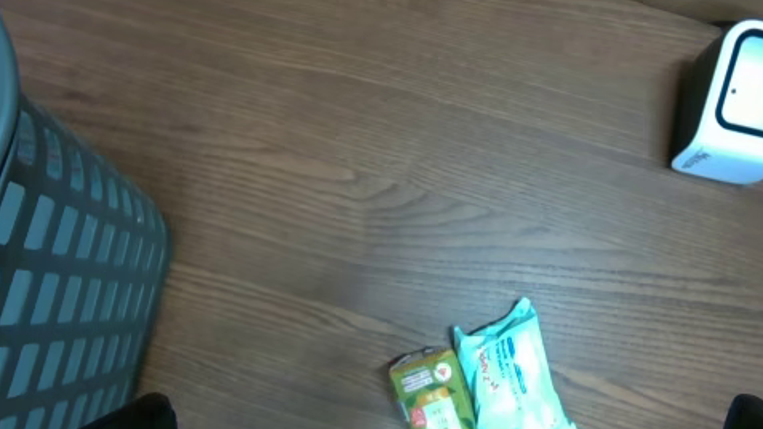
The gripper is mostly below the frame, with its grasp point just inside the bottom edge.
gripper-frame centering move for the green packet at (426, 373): 1.2 centimeters left, then 20.6 centimeters down
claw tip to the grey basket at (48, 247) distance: 25.1 centimeters
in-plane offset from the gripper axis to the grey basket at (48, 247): 19.3 centimeters left, then 4.2 centimeters down
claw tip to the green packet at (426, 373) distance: 32.8 centimeters
